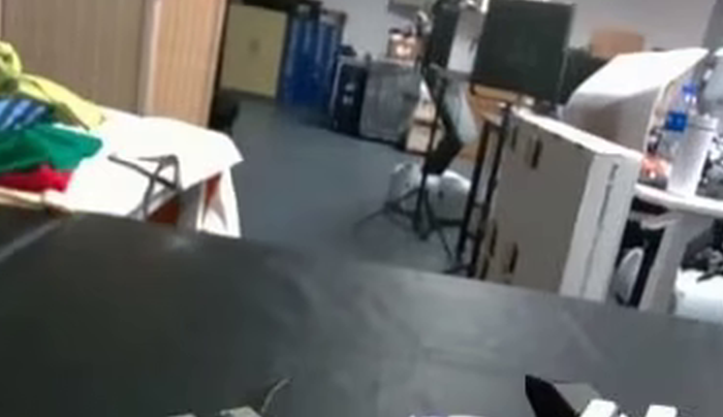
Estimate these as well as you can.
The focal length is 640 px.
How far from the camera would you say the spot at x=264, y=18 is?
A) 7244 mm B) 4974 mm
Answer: A
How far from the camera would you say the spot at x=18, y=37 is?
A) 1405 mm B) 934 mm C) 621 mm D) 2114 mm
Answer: D
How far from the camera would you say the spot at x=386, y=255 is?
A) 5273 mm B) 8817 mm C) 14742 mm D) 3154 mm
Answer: D
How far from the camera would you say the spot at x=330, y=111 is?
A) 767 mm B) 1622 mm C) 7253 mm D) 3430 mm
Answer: C
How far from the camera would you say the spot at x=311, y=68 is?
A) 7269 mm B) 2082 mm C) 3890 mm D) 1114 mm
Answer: A
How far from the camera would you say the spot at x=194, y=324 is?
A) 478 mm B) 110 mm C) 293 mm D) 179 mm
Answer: A
